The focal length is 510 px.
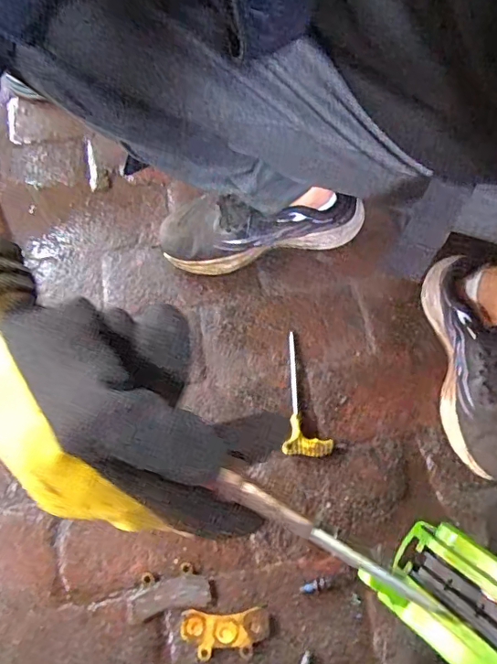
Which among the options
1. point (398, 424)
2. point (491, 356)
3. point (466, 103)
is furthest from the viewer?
point (398, 424)

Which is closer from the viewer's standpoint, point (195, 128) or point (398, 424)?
point (195, 128)

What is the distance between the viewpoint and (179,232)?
2.076 ft

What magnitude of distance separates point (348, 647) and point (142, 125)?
50.2 centimetres

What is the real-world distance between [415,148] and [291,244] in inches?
11.47

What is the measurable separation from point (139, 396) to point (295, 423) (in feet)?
1.28

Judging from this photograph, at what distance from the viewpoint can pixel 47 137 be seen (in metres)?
0.75

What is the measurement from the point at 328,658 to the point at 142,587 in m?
0.20

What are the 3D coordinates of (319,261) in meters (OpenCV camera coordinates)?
(0.092, -0.092, 0.670)

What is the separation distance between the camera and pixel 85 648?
0.50 metres

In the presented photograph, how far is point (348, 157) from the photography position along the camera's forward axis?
16.62 inches

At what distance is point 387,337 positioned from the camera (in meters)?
0.63

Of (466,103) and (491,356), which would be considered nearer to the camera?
(466,103)

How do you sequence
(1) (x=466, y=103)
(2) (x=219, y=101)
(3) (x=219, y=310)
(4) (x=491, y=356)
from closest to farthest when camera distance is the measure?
(1) (x=466, y=103)
(2) (x=219, y=101)
(4) (x=491, y=356)
(3) (x=219, y=310)

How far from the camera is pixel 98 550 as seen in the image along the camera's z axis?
0.54m

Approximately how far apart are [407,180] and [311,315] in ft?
0.80

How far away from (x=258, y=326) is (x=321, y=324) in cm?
7.8

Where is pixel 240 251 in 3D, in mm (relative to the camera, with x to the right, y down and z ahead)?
(-9, -98, 627)

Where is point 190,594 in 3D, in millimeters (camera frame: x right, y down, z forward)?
(-58, 261, 510)

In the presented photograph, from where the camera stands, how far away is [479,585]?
0.30 m

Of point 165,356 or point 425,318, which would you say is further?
point 425,318

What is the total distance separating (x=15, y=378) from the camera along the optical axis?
19.5 centimetres

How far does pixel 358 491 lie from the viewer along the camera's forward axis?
55.6 cm
